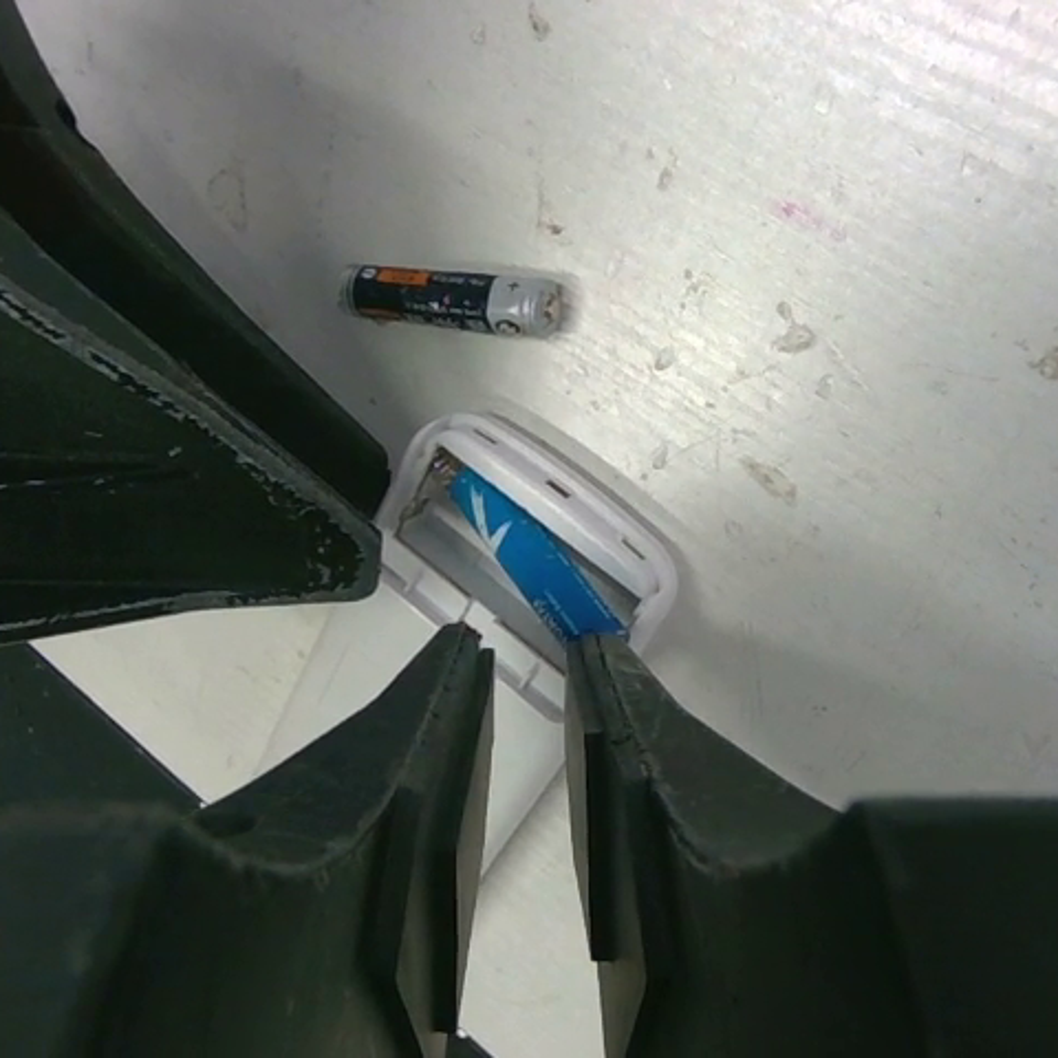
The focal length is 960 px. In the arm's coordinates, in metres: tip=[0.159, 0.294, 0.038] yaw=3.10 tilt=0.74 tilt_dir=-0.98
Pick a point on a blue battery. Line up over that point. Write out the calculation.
Blue battery: at (543, 571)
Where the gripper would land: (584, 601)
Gap right in the image ≈ -0.007 m
Gap up in the image ≈ 0.005 m
Image right, in the arm's axes = (cos(yaw), sin(yaw)) = (cos(3.10), sin(3.10)) = (-0.999, 0.042)
Image up, in the arm's axes = (-sin(yaw), cos(yaw)) = (-0.042, -0.999)
Move = gap right · image right + gap up · image up = -0.007 · (-0.999, 0.042) + 0.005 · (-0.042, -0.999) = (0.007, -0.005) m
Goal = tip + move = (0.159, 0.294) + (0.007, -0.005) = (0.166, 0.289) m
Length of the move = √(0.007² + (-0.005)²) = 0.009 m
Lined up before the move (within 0.02 m)? 0.009 < 0.02, so yes
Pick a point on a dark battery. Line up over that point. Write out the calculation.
Dark battery: at (479, 303)
Where the gripper would land: (584, 601)
Gap right in the image ≈ -0.021 m
Gap up in the image ≈ 0.049 m
Image right, in the arm's axes = (cos(yaw), sin(yaw)) = (cos(3.10), sin(3.10)) = (-0.999, 0.042)
Image up, in the arm's axes = (-sin(yaw), cos(yaw)) = (-0.042, -0.999)
Move = gap right · image right + gap up · image up = -0.021 · (-0.999, 0.042) + 0.049 · (-0.042, -0.999) = (0.019, -0.050) m
Goal = tip + move = (0.159, 0.294) + (0.019, -0.050) = (0.178, 0.244) m
Length of the move = √(0.019² + (-0.050)²) = 0.053 m
Lined up before the move (within 0.02 m)? 0.053 ≥ 0.02, so no
